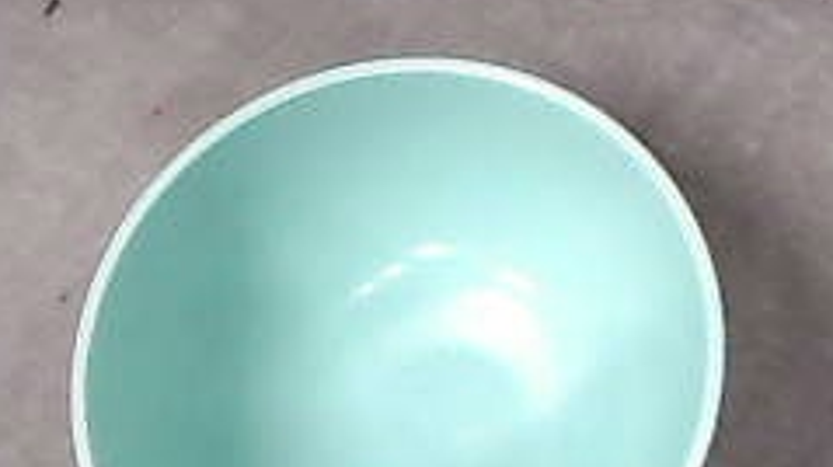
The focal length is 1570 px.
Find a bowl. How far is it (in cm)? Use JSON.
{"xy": [402, 346], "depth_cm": 34.1}
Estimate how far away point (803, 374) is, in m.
0.32
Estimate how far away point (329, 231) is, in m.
0.33
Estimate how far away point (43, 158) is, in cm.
37.9
